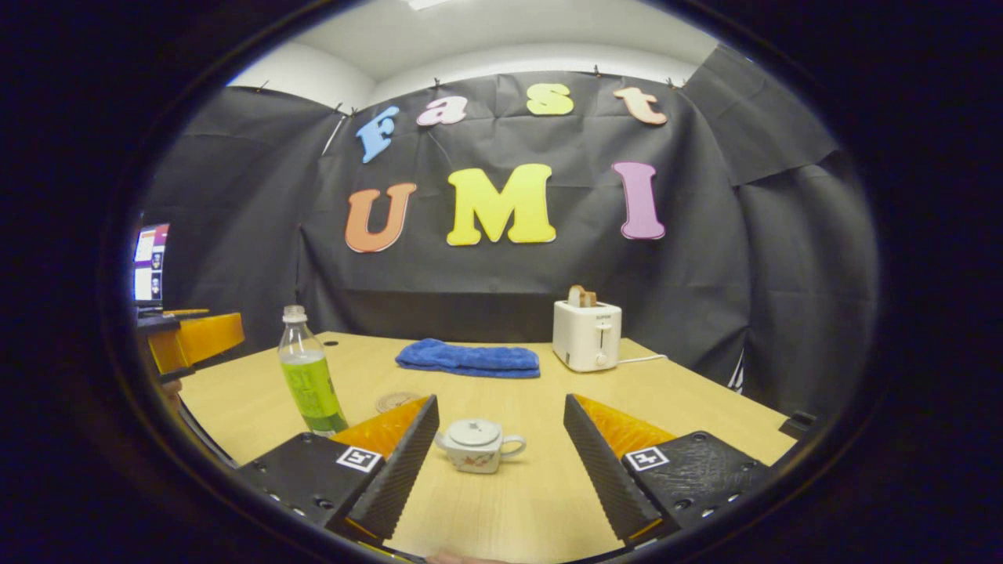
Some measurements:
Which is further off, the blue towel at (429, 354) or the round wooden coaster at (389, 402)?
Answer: the blue towel
